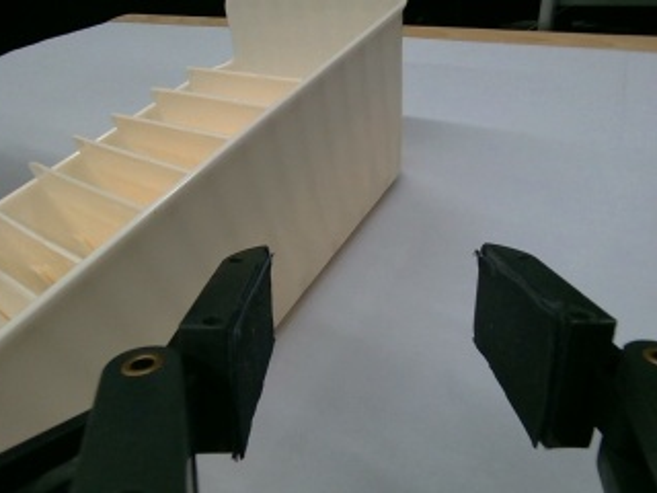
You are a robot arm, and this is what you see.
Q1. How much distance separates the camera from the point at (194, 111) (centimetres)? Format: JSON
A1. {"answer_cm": 24}

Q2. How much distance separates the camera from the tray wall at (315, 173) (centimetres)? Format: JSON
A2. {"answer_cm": 17}

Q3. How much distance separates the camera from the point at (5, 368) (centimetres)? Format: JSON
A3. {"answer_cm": 9}

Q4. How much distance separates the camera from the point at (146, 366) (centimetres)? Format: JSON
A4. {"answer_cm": 7}

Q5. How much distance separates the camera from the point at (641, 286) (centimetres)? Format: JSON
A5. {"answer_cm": 18}

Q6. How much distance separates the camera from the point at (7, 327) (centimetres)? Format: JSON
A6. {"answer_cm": 9}

